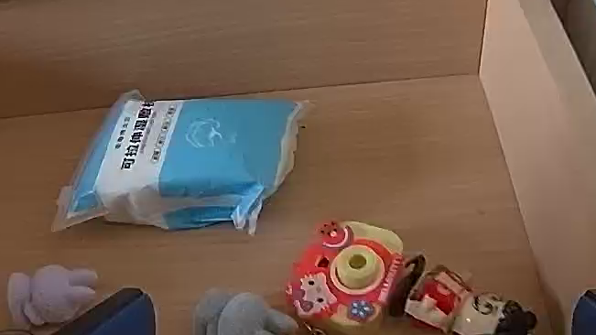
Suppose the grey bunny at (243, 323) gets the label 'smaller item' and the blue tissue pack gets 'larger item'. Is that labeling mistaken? No.
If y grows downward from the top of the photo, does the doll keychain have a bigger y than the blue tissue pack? Yes.
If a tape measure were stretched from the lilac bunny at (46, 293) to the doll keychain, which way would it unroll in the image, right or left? Right.
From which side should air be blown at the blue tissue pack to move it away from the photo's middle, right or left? Right.
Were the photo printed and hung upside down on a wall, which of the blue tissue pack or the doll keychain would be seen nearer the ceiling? The doll keychain.
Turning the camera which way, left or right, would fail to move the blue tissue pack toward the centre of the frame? Right.
